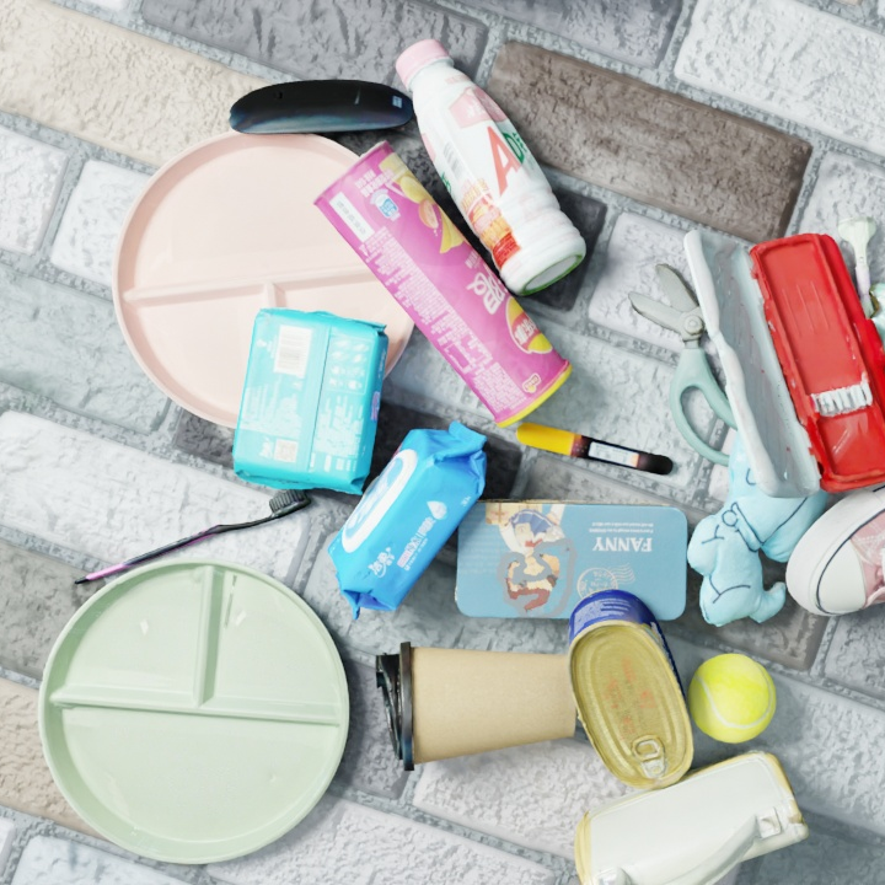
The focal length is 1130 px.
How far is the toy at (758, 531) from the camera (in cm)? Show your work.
Edges: (738, 439), (717, 626)
True size across the view: about 14.1 cm
Size in pixels = sqrt((738 - 717)^2 + (626 - 439)^2) = 188 px
Distance = focal length * true size / size in pixels = 1130 * 14.1 / 188 = 84.8 cm
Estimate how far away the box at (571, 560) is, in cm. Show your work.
Edges: (457, 559), (686, 563)
True size across the view: about 17.2 cm
Size in pixels = sqrt((686 - 457)^2 + (563 - 559)^2) = 229 px
Distance = focal length * true size / size in pixels = 1130 * 17.2 / 229 = 84.9 cm
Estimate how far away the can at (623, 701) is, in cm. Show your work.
Edges: (600, 591), (653, 788)
True size across the view: about 14.7 cm
Size in pixels = sqrt((653 - 600)^2 + (788 - 591)^2) = 204 px
Distance = focal length * true size / size in pixels = 1130 * 14.7 / 204 = 81.4 cm
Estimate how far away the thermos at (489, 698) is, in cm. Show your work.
Edges: (385, 708), (568, 670)
True size across the view: about 13.8 cm
Size in pixels = sqrt((568 - 385)^2 + (708 - 670)^2) = 187 px
Distance = focal length * true size / size in pixels = 1130 * 13.8 / 187 = 83.4 cm
